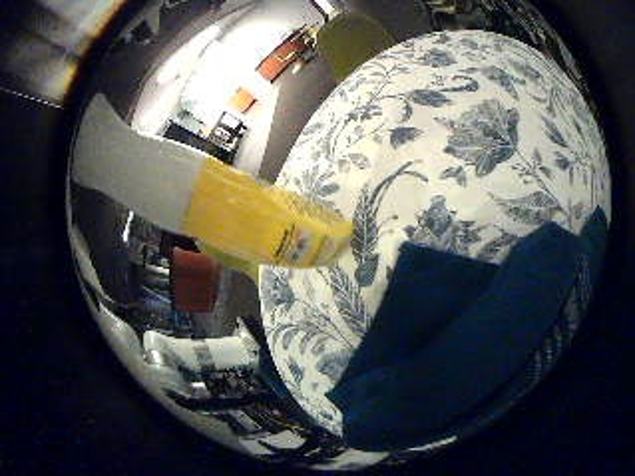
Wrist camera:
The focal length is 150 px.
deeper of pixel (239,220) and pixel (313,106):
pixel (313,106)
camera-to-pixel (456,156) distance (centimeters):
9
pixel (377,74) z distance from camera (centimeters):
14
